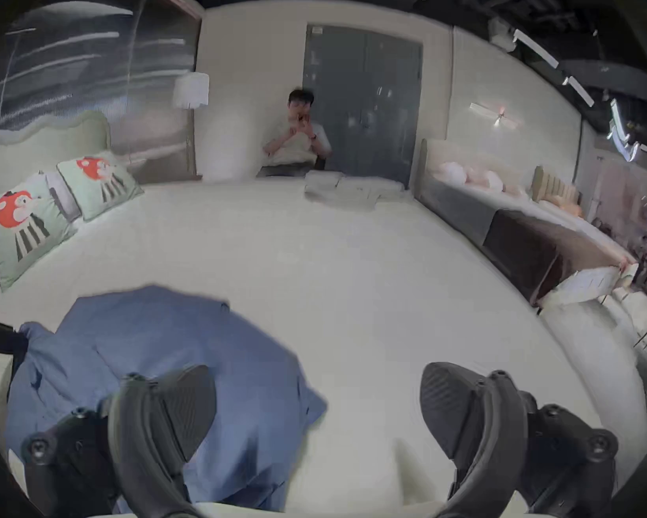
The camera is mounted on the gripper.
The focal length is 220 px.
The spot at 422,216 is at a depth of 76.1 centimetres.
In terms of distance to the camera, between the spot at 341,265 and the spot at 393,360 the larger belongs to the spot at 341,265.
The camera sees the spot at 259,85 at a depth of 204.6 centimetres.
